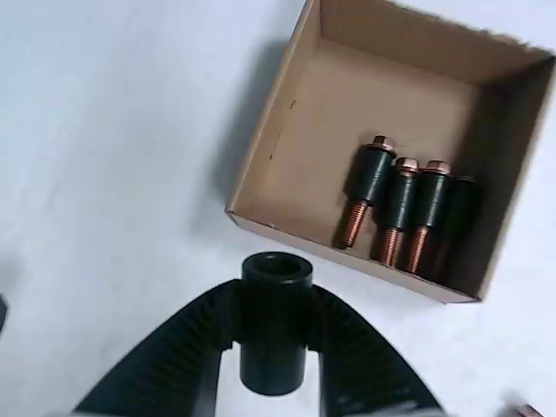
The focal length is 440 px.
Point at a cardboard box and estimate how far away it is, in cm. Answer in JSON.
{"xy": [359, 87], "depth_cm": 30.5}
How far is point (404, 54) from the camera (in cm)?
29.7
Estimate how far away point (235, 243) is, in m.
0.296
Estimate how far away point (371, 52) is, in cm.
30.6
